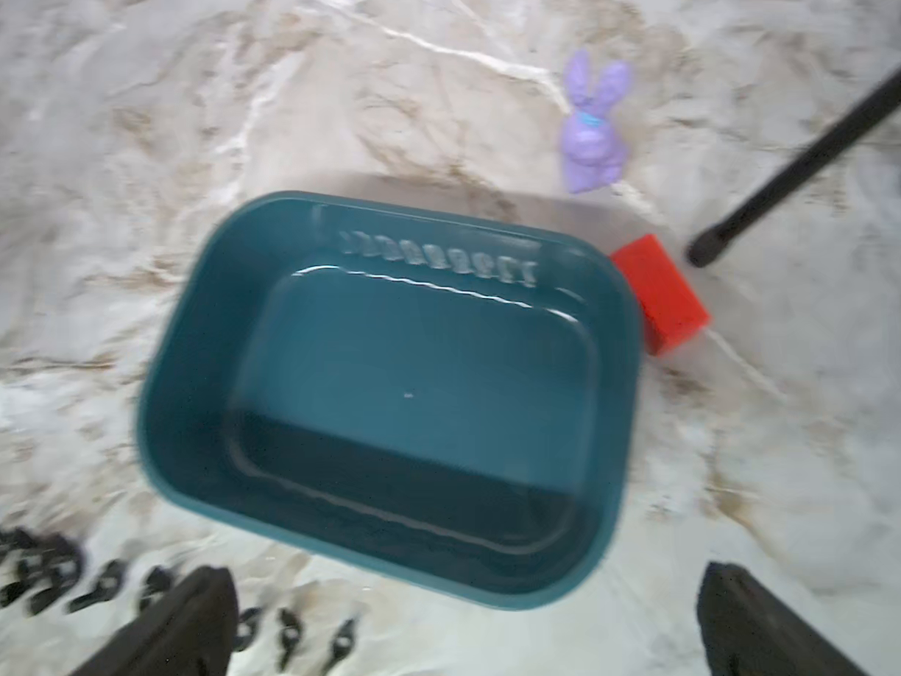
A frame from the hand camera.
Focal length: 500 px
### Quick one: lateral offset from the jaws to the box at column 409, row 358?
0.040 m to the left

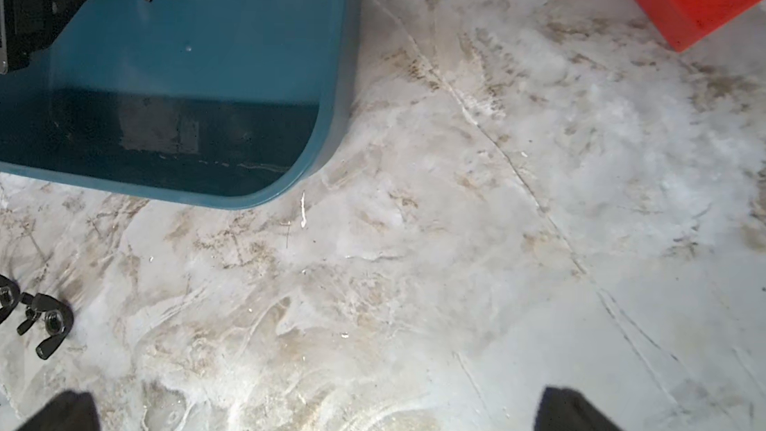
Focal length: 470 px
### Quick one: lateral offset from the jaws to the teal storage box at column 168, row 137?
0.097 m to the left

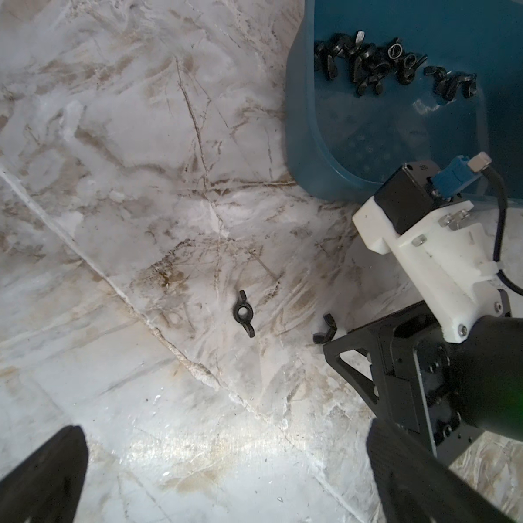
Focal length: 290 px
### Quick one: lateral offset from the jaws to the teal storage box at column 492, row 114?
0.265 m to the right

